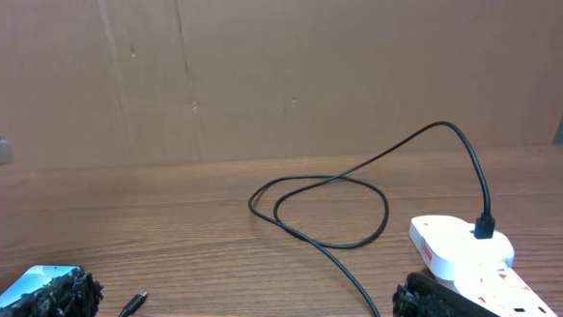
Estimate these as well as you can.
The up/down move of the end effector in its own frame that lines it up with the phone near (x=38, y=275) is 0.196 meters down.
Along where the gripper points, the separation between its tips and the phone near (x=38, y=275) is 0.214 meters.
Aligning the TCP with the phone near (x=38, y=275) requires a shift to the left.
